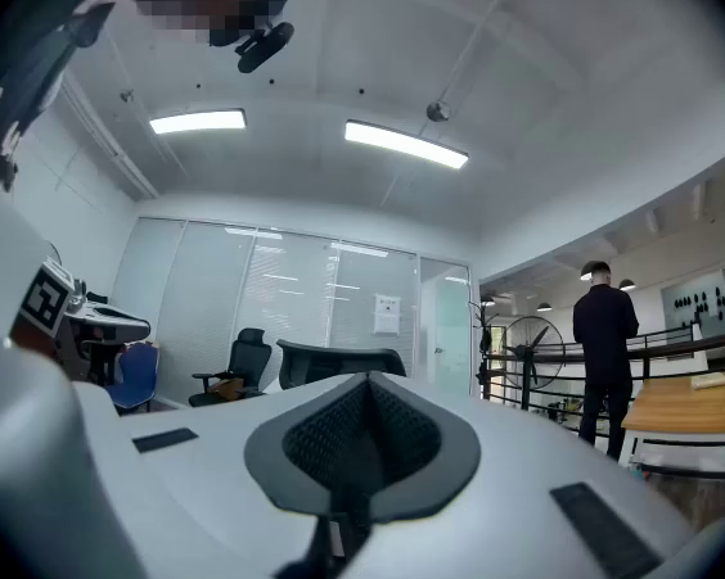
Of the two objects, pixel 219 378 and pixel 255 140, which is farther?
pixel 255 140

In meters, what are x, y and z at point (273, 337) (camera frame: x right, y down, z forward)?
(-0.965, 0.515, 1.982)

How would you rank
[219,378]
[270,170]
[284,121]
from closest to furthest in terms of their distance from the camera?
[219,378] < [284,121] < [270,170]

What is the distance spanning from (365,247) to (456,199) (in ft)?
5.47

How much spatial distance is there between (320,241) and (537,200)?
2.72 meters

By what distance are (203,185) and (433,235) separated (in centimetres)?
341.1

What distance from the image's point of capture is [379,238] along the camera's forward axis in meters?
2.46

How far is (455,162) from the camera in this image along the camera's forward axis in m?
1.51

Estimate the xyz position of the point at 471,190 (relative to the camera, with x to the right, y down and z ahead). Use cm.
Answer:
(159.0, -145.8, 242.6)

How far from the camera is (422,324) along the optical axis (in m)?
2.37

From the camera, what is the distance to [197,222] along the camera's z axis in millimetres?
2011

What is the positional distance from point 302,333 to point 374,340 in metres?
0.82

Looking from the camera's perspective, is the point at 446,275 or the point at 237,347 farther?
the point at 446,275

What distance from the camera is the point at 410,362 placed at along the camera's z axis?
7.347 feet

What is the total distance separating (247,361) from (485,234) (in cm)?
351.7

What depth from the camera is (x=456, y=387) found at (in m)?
2.28

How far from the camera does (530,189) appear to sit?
1.77 metres

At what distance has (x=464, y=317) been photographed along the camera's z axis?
2.50 m

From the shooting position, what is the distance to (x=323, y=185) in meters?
2.46

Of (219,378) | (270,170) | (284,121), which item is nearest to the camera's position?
(219,378)

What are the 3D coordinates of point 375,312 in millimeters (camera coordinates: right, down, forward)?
(159, 275, 2286)

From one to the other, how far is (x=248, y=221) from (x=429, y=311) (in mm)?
2576

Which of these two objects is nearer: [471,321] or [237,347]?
[237,347]
